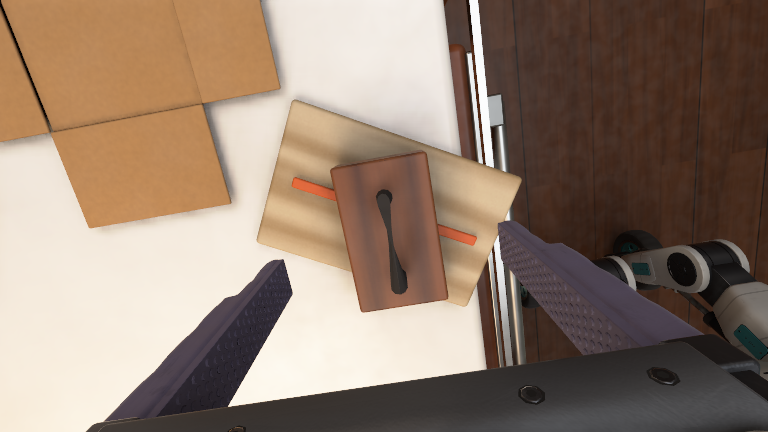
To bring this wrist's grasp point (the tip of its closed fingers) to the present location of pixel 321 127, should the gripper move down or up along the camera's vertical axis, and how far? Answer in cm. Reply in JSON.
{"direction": "up", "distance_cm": 10.4}

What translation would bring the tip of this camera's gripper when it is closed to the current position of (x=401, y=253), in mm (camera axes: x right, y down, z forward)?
(10, 6, 84)

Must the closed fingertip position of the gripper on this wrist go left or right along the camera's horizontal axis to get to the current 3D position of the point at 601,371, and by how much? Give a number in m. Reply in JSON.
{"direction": "right", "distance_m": 0.038}

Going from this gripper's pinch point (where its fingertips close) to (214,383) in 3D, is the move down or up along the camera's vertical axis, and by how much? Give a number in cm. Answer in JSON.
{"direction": "down", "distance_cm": 3.3}

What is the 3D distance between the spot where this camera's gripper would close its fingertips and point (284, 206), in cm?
15.3

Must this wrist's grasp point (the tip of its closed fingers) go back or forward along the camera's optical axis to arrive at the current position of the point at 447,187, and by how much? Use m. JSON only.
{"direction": "forward", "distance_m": 0.107}

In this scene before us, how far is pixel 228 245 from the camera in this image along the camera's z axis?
336mm

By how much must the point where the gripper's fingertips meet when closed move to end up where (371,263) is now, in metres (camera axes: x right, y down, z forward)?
(-0.016, 0.015, 0.087)

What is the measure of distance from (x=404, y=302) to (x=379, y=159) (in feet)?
0.416

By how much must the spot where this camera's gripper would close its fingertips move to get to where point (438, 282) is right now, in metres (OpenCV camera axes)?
(0.043, 0.032, 0.090)

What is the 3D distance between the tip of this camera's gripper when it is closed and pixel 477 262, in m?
0.153

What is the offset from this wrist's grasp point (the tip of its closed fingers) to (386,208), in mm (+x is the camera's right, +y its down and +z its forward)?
(-3, -32, 54)

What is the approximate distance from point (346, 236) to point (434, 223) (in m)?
0.075

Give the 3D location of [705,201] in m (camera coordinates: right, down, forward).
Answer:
(1.171, -0.053, 1.241)

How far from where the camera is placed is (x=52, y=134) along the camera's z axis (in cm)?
30.1

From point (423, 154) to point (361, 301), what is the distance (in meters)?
0.138

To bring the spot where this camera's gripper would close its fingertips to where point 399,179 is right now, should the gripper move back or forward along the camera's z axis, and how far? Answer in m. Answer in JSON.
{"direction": "forward", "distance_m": 0.069}

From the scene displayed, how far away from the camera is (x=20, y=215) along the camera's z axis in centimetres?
32.9

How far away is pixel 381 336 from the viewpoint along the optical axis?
1.184ft

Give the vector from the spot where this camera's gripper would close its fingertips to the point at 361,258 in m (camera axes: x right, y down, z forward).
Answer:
(-0.024, 0.010, 0.086)
